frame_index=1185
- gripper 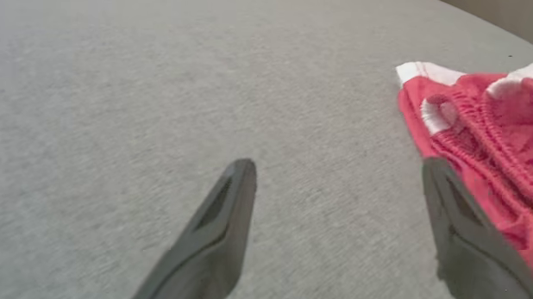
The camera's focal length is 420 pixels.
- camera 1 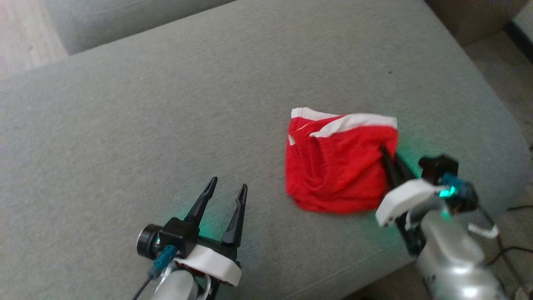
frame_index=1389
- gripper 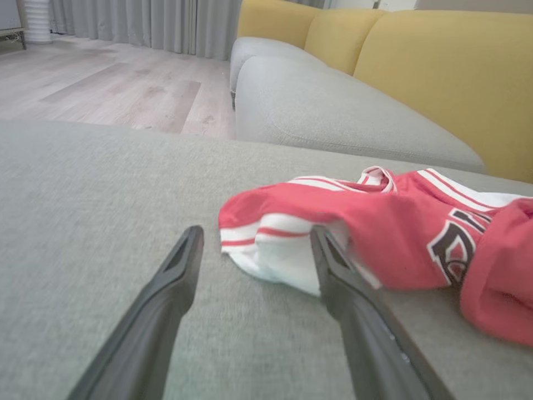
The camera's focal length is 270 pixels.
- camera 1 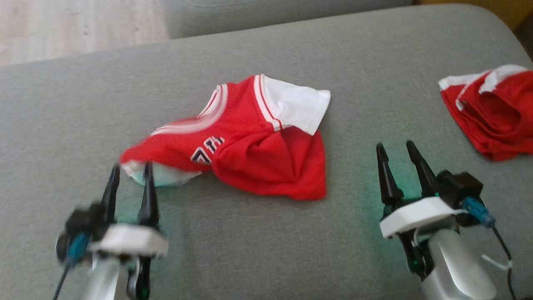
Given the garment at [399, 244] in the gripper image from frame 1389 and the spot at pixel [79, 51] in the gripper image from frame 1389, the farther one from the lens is the spot at pixel [79, 51] in the gripper image from frame 1389.
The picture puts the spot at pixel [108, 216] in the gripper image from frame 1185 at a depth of 14.9 centimeters.
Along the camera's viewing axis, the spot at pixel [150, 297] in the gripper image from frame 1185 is 7.2 centimeters out.
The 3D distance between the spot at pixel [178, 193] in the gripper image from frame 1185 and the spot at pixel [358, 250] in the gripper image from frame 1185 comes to 6.9 centimeters.
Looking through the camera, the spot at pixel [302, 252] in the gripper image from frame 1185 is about 15.0 centimeters away.
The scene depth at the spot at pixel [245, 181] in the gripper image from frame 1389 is 25.8 centimeters.
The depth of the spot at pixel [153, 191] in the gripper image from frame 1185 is 16.0 centimeters.
